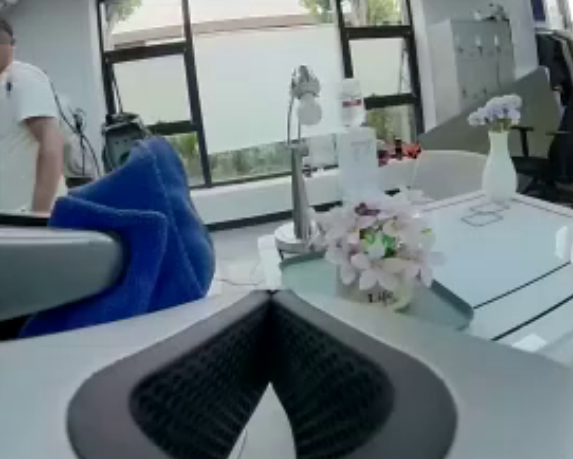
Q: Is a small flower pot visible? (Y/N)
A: Y
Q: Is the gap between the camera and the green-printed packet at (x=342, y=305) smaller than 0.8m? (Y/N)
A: I don't see any green-printed packet in this image.
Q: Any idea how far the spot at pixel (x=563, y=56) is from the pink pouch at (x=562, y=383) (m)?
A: I can't see the pink pouch here.
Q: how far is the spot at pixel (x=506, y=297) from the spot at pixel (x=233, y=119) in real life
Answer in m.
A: About 3.01m.
